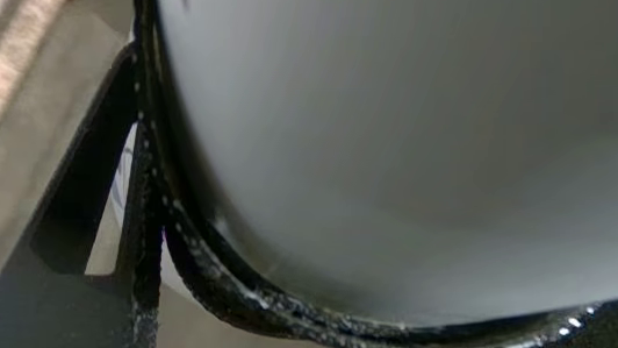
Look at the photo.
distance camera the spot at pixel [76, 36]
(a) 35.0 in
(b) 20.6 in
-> a
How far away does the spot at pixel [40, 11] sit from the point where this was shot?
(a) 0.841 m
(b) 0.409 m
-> a
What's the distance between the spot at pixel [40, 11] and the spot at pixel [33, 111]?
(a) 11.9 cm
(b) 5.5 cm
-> a
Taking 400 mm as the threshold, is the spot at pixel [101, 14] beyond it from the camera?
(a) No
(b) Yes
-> b
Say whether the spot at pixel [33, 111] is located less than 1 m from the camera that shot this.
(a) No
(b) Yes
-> b
